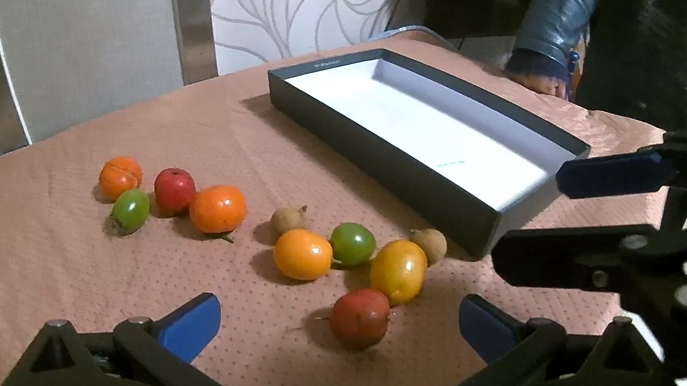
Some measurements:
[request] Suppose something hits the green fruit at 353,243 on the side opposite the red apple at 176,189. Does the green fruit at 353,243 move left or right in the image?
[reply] left
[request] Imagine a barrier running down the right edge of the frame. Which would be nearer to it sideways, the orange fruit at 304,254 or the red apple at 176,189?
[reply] the orange fruit
